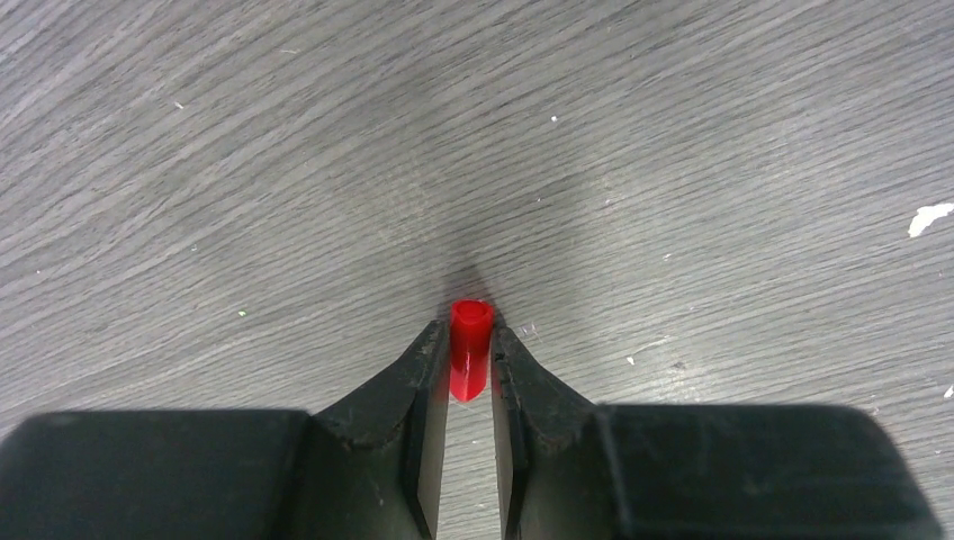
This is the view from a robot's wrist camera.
Q: Is the white fleck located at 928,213's center x pixel coordinate less than the red cap located at 471,312's?
A: No
Q: Viewing the camera frame through a mirror by mistake, on which side of the gripper would the white fleck seem to be, left or right?
A: Left
